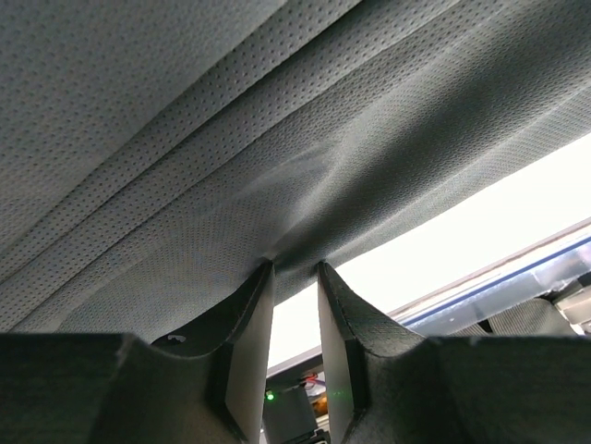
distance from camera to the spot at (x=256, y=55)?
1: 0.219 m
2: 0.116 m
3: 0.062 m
3
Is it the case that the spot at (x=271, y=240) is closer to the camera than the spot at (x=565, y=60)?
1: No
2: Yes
1
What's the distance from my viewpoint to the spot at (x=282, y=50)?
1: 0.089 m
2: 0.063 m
2
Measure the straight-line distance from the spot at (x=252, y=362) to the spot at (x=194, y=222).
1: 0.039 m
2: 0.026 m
1
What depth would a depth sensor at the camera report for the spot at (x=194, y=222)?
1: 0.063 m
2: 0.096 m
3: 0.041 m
2
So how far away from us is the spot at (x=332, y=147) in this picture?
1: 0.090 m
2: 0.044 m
1
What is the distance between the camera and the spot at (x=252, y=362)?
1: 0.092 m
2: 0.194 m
1
